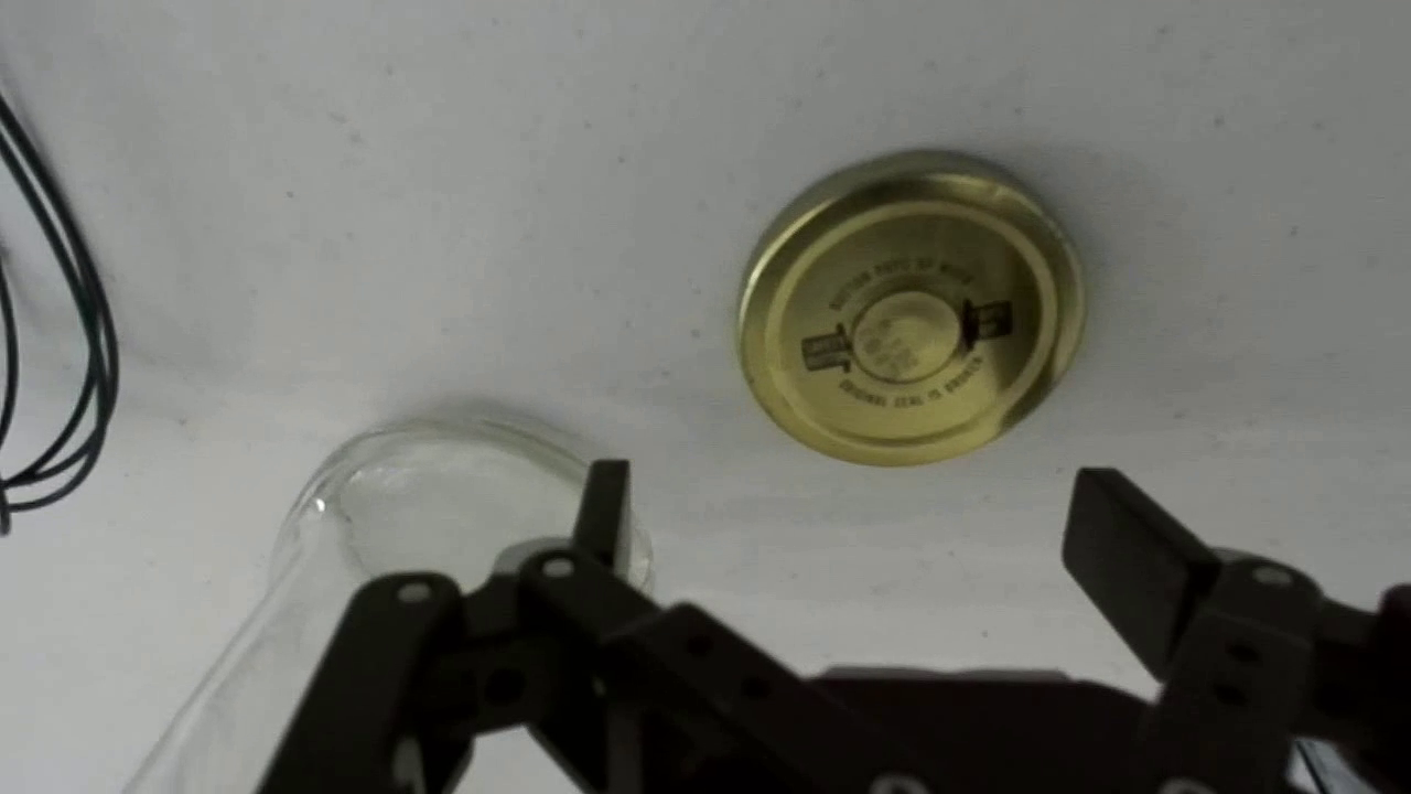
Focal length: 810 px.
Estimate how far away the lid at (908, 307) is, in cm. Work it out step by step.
Physical size ≈ 6.7 cm
Opposite edges: (778, 426), (1032, 197)
Apparent size = √((1032 − 778)² + (426 − 197)²) = 342 px
Distance = focal length × physical size / apparent size = 810 × 6.7 / 342 = 15.9 cm
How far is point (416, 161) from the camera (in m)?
0.15
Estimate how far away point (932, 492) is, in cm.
19.4
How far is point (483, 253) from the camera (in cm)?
16.3
